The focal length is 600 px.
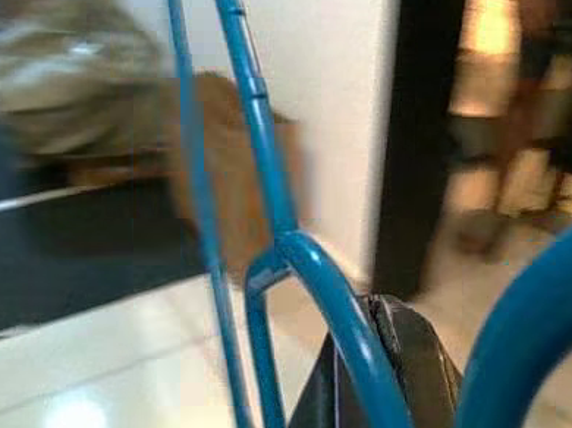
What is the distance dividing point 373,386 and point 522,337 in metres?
0.022

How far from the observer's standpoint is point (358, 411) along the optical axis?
7.0 cm

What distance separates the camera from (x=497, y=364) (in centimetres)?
5.2

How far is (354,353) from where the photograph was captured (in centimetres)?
7.1

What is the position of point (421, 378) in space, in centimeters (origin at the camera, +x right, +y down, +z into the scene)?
(1.7, 2.1, 7.5)

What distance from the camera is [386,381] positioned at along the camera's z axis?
0.220 ft

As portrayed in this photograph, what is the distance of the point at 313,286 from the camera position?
0.080 meters

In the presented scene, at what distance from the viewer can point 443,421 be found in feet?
0.222

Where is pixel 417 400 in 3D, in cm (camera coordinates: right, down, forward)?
(1.6, 2.3, 7.1)

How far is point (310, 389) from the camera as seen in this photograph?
0.252ft

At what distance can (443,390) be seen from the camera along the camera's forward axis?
7.4 cm

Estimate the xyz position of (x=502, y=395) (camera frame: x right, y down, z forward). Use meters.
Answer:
(0.020, 0.017, 0.053)

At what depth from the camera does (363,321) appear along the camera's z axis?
0.241ft
